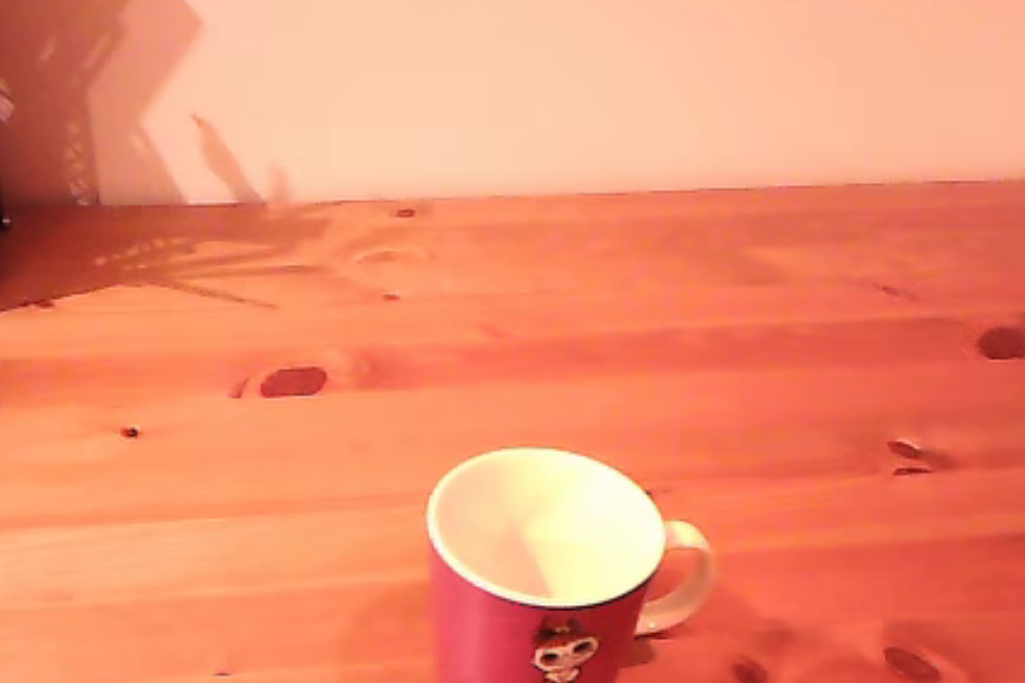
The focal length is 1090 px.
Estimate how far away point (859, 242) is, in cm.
72.4
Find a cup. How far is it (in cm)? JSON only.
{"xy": [551, 541], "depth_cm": 42.9}
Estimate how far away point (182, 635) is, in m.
0.443
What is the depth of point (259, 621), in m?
0.450
